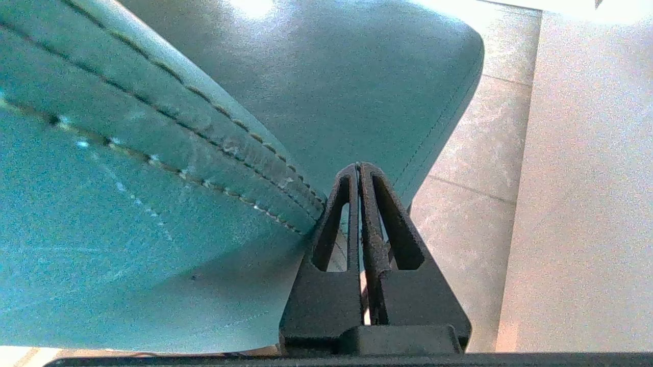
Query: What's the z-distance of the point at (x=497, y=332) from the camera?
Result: 0.721 m
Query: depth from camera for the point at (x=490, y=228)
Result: 0.875 m
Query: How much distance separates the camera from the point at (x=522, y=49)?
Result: 1.317 m
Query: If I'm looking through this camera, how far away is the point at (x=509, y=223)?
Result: 0.883 m
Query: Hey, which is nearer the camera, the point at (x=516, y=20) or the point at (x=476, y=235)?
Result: the point at (x=476, y=235)
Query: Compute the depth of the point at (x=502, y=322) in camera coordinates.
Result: 0.710 m
